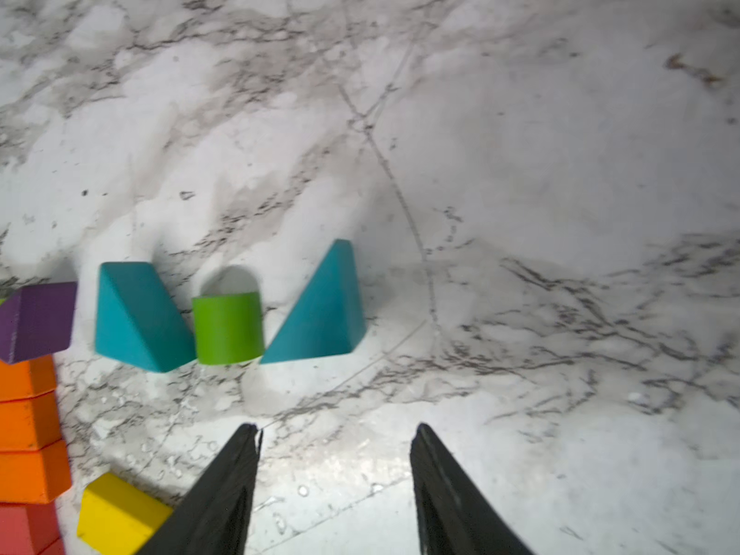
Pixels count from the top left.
If the orange block at <30, 477> tows the green stub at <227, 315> behind it, which way is the pair heading in the image, right or left?
(a) right (b) left
b
Is the green stub in the direction the gripper goes when it moves left in the camera image?
(a) yes (b) no
a
In a depth map from this camera where larger values mean farther, would the orange block at <30, 477> have a smaller value than the teal triangle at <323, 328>?
(a) no (b) yes
a
Taking the top-left corner as the origin, which would have the maximum y pixel coordinate, the teal triangle or the orange block at <30, 477>?
(a) the orange block (b) the teal triangle
a
If this image had been mistakenly mirrored left-to-right, on which side of the orange block at <30, 477> would the teal triangle appear, right or left?
(a) right (b) left
b
If the only one of the orange block at <30, 477> and the teal triangle left unmoved is the one nearest the lens, is the teal triangle left unmoved?
(a) yes (b) no
a
